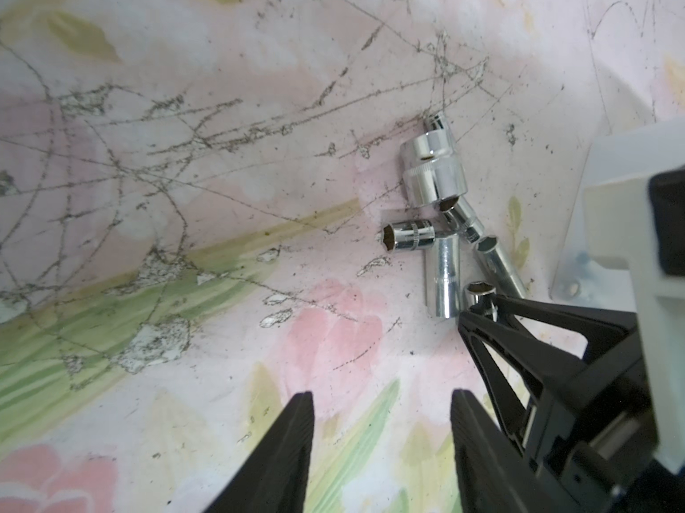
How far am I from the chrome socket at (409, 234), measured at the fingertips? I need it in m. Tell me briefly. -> Looks like 0.084 m.
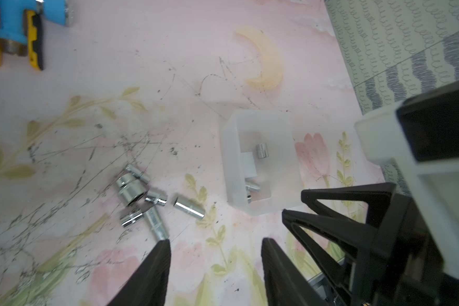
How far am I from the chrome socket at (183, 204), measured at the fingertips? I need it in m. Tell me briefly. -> Looks like 0.173 m.
